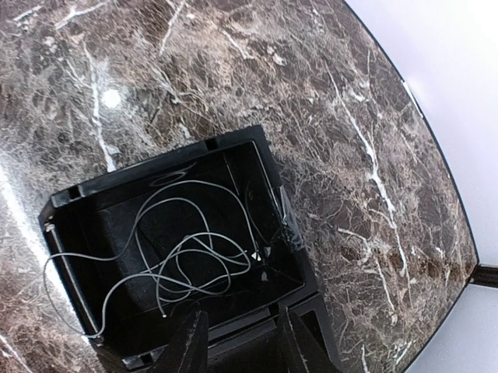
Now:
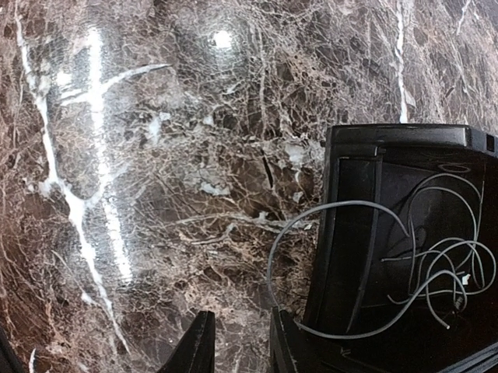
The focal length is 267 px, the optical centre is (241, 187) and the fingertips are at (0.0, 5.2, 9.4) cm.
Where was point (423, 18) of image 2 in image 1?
[118, 68]
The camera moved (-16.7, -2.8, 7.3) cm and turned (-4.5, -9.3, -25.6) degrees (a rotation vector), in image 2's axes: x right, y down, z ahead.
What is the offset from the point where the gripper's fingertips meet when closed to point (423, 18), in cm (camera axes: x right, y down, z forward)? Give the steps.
In image 1: (118, 68)
Lens distortion: too large to triangulate
Depth: about 15.1 cm
Right of the camera: about 14.8 cm
Down from the camera: about -13.7 cm
Offset = (right, down, depth) - fingertips = (14.8, -13.7, 15.1) - (0.0, 5.2, 9.4) = (14.8, -18.9, 5.7) cm
Between the fingers? no
